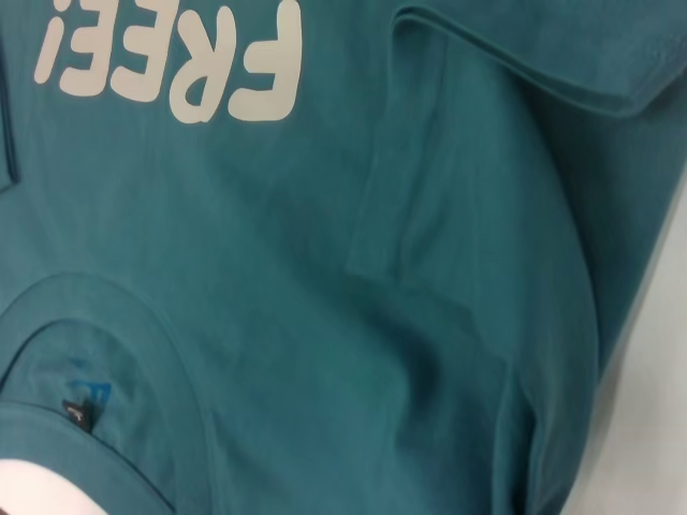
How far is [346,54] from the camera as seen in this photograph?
0.252 metres

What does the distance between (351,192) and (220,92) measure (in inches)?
3.19

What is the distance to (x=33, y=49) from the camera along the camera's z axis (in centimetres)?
35.2

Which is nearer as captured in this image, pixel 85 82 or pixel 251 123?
pixel 251 123

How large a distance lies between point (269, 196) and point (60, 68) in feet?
0.517

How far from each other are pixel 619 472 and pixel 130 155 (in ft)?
0.803

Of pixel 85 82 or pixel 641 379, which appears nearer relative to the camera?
pixel 641 379

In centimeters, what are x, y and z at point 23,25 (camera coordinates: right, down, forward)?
(-17.8, -12.9, 35.8)

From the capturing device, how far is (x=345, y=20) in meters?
0.253

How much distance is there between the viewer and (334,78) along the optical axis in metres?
0.254

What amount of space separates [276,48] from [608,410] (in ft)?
0.606

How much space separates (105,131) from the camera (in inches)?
12.58

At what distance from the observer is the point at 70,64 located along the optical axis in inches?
13.23

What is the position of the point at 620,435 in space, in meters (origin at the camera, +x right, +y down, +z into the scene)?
(0.080, 0.051, 0.192)

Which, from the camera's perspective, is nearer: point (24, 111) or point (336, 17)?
point (336, 17)

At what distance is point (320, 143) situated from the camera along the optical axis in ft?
0.844

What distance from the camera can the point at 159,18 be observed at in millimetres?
305

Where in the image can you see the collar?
[98, 323]
